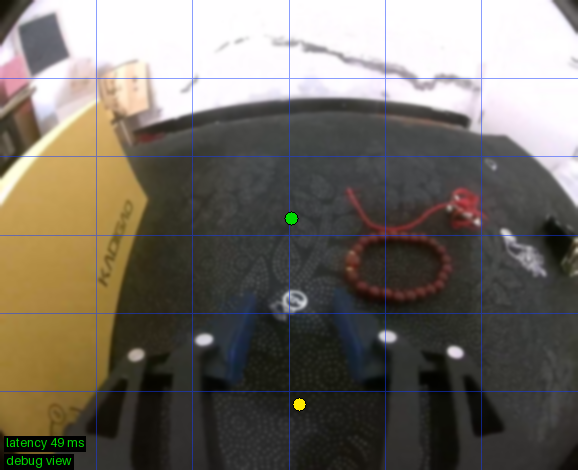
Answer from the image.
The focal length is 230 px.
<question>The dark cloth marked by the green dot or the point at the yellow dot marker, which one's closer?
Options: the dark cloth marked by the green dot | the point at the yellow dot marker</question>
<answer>the point at the yellow dot marker</answer>
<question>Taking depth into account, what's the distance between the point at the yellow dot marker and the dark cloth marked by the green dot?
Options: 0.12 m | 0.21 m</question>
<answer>0.12 m</answer>
